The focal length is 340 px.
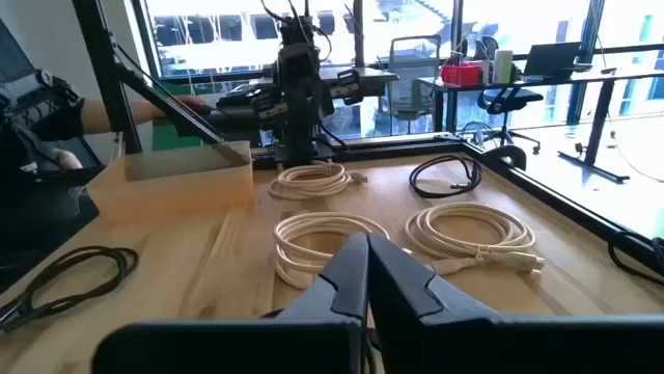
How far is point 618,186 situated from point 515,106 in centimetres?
106.7

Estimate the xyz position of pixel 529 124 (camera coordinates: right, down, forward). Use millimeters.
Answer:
(2165, -719, 3764)

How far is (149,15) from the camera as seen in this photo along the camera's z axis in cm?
296.7

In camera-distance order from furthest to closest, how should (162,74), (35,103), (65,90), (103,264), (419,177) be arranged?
(162,74) → (65,90) → (35,103) → (419,177) → (103,264)

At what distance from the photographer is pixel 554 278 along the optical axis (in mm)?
357

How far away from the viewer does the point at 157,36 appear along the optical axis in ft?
9.957

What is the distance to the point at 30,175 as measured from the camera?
72.3 cm

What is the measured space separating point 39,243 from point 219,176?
11.92 inches

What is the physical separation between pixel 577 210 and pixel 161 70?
3.516 meters

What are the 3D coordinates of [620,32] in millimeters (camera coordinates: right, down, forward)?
(2949, -1616, 3461)

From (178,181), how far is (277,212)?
0.541ft

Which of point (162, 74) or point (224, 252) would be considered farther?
point (162, 74)

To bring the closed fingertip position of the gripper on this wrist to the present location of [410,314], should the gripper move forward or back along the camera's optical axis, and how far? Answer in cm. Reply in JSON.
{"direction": "back", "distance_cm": 4.6}

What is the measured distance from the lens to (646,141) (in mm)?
3223

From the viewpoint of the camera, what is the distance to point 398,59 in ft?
10.453

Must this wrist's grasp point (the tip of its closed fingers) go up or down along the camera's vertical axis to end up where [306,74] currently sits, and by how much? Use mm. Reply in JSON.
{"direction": "up", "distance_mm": 208}

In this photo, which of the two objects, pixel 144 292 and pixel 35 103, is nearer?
pixel 144 292

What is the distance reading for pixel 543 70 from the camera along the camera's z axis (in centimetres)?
245.7

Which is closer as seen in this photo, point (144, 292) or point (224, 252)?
point (144, 292)

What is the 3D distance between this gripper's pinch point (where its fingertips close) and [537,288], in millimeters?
320

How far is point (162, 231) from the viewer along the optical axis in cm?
50.8

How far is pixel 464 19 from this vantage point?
10.690ft

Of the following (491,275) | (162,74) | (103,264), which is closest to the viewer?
(491,275)

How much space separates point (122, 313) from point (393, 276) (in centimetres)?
37.7

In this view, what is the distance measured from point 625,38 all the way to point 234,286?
470.6 cm

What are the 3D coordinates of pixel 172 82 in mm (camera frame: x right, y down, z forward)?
(-1565, -995, 3150)

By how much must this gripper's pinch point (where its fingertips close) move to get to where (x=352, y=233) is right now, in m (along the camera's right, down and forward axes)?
(0.009, 0.044, 0.357)
